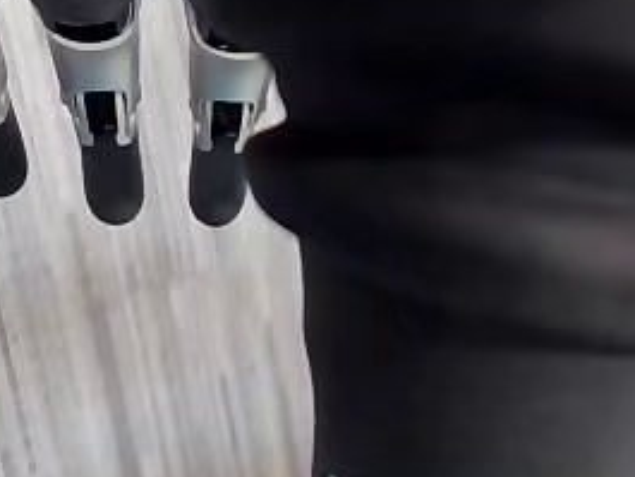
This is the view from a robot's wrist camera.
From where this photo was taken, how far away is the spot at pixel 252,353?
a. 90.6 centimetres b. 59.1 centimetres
a
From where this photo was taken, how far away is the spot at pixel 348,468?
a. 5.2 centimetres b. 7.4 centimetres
b
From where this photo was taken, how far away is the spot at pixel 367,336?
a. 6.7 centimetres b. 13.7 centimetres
a
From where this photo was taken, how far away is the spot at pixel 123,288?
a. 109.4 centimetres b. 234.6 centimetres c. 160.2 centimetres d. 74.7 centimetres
d
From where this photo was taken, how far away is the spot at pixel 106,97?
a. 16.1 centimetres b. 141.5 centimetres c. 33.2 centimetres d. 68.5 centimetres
a
